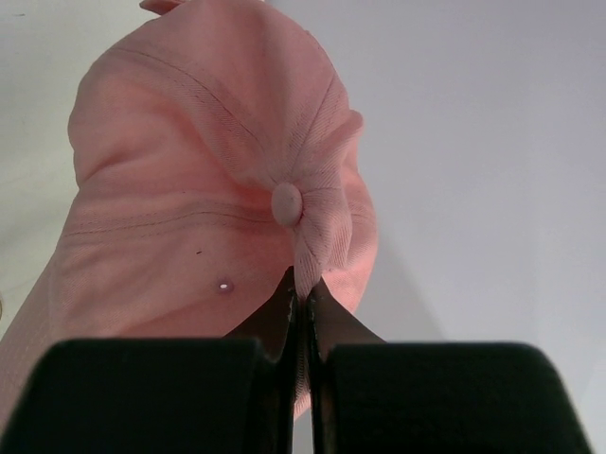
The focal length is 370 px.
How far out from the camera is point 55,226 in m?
0.475

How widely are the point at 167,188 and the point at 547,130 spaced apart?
51.4 cm

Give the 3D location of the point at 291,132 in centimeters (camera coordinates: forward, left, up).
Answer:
(13.5, 0.4, 3.4)

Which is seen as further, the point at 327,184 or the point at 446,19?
the point at 446,19

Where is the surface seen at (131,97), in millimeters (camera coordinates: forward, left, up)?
(168, 78, 58)

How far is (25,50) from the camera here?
14.17 inches

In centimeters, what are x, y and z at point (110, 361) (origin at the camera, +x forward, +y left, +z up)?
(3.3, 1.7, -1.2)

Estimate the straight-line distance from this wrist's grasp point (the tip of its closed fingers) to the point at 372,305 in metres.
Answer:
0.720

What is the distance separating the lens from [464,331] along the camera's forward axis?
720 millimetres

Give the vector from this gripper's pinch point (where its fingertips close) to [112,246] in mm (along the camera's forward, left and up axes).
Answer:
(27, 90, 8)

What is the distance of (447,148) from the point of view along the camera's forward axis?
1.881 feet

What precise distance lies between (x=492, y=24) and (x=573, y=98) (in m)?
0.139

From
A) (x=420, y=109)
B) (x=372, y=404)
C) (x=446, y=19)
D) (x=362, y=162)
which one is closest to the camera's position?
(x=372, y=404)

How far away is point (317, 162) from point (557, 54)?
1.570 ft

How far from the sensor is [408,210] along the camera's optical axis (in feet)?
2.183

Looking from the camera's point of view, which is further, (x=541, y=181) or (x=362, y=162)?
(x=362, y=162)

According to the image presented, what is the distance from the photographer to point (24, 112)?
383 millimetres

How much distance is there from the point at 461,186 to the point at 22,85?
588 mm

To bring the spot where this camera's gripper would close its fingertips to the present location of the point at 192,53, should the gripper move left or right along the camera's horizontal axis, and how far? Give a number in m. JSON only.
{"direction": "left", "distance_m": 0.045}

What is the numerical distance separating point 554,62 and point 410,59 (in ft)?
0.606

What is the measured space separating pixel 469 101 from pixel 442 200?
6.46 inches

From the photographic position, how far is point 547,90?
46.7cm

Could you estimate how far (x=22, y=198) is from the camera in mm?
423

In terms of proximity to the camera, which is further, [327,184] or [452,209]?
[452,209]

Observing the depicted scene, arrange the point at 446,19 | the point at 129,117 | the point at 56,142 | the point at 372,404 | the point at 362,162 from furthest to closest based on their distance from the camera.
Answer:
the point at 362,162
the point at 446,19
the point at 56,142
the point at 129,117
the point at 372,404

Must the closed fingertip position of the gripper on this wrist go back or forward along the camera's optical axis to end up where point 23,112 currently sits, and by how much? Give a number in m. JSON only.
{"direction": "forward", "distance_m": 0.233}

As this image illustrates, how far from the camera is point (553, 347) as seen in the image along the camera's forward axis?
628 millimetres
